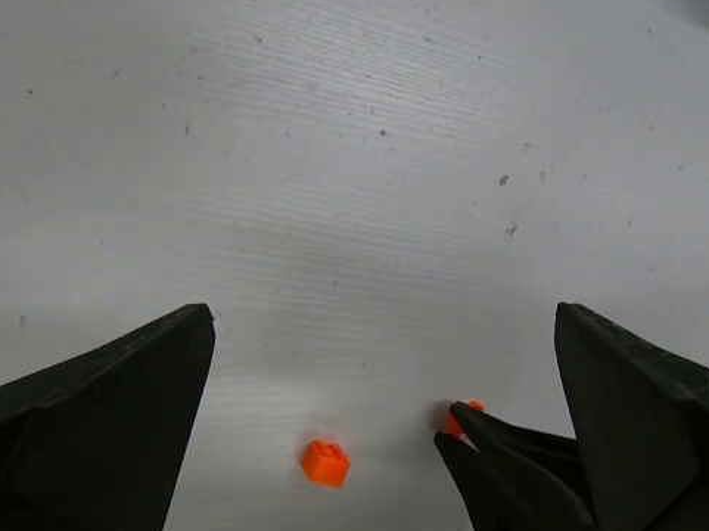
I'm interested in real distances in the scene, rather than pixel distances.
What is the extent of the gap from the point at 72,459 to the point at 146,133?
0.162m

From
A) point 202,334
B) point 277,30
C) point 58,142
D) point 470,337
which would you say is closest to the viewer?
point 202,334

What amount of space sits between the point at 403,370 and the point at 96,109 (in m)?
0.176

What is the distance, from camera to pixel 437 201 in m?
0.278

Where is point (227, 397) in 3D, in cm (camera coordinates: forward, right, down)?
(25.8, -5.5, 5.7)

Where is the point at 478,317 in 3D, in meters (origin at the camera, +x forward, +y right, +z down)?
(0.297, 0.065, 0.027)

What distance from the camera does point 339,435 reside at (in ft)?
0.918

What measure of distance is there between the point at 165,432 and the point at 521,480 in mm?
158

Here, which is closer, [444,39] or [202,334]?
[202,334]

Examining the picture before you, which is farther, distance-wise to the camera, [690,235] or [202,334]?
[690,235]

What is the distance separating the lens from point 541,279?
1.011ft

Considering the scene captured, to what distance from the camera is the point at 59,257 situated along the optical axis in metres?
0.226

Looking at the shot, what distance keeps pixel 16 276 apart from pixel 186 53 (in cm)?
10.5

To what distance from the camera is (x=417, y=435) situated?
0.971 feet

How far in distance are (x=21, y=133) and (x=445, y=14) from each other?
0.183m

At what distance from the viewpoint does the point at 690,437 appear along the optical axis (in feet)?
0.249

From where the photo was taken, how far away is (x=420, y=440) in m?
0.297

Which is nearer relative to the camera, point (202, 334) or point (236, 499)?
point (202, 334)

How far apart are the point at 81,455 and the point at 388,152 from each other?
7.76 inches

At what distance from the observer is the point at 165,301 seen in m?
0.242

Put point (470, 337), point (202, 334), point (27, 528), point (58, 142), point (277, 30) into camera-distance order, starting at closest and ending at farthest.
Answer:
point (27, 528) < point (202, 334) < point (58, 142) < point (277, 30) < point (470, 337)

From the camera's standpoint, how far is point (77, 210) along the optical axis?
0.739ft

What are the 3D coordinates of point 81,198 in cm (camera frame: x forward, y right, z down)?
(22.5, -10.3, -2.5)
